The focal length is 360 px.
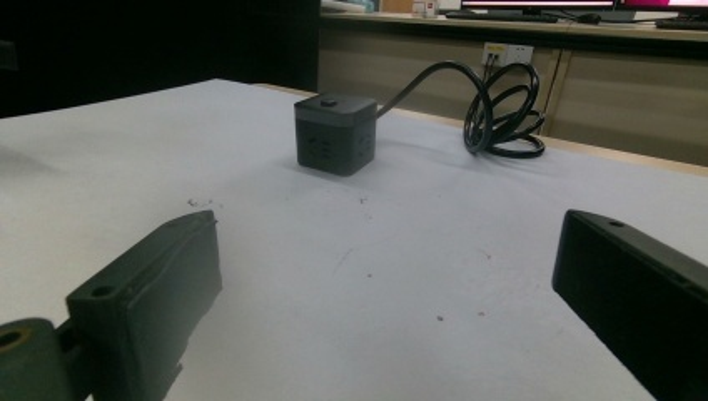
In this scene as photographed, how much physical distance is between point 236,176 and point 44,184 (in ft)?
0.51

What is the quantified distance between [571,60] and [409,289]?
1.43m

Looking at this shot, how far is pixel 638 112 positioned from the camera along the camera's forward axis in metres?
1.25

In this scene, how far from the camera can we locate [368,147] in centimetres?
33.6

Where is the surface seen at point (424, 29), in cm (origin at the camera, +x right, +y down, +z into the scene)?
(29.5, -70.3, 149.0)

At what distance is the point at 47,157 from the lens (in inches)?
13.68

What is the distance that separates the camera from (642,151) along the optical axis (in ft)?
4.21

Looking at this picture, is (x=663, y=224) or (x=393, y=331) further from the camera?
(x=663, y=224)

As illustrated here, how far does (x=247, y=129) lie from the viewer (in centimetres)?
42.7

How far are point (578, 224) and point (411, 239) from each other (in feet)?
0.52

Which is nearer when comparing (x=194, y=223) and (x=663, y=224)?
(x=194, y=223)

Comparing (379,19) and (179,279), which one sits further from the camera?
(379,19)

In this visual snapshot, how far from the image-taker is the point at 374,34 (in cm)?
160.4

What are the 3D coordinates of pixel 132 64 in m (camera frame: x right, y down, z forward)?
(-0.519, -0.319, 0.847)

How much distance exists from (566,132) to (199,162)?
1.44 metres

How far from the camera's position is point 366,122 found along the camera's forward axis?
32.1 cm

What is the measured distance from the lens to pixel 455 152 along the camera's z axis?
0.38 m

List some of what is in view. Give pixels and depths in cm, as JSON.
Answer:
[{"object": "cube", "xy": [334, 131], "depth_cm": 30.3}]
